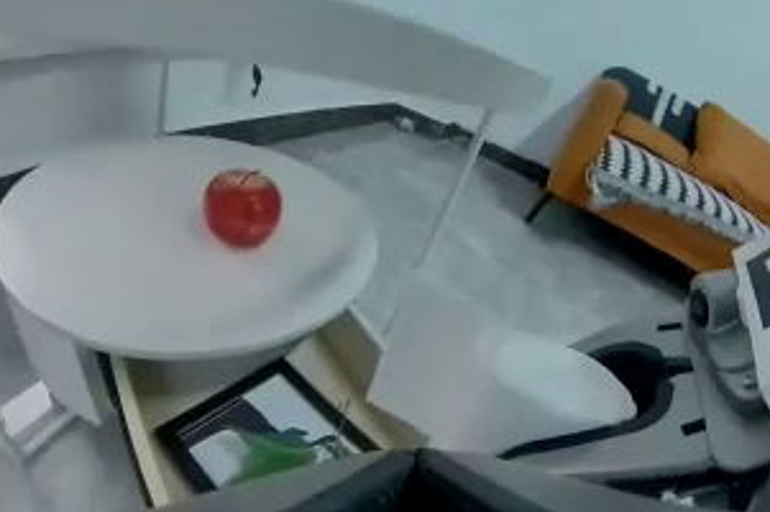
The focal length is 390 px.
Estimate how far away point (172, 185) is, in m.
0.45
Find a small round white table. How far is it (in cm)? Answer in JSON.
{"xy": [106, 277], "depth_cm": 29.4}
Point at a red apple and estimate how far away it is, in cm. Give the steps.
Location: (246, 206)
Edge pixels: (241, 170), (241, 249)
Apparent size = 249 - 170 = 79 px
Actual size ≈ 8.0 cm
Depth = focal length × actual size / apparent size = 390 × 8.0 / 79 = 39.5 cm
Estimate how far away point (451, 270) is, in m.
0.92
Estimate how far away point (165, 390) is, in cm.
33.1
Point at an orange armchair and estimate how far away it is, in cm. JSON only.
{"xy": [684, 162], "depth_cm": 139.4}
